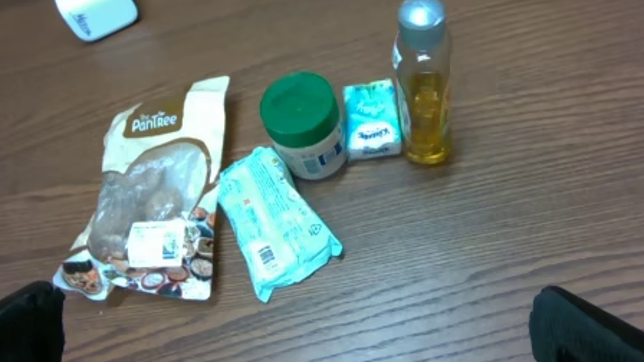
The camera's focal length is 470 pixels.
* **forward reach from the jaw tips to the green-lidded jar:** 289 millimeters
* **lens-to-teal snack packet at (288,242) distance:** 388 millimeters
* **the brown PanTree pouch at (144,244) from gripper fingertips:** 349 millimeters
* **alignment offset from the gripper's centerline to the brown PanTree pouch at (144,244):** left by 145 millimeters and down by 184 millimeters
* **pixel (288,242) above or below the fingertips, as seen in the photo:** above
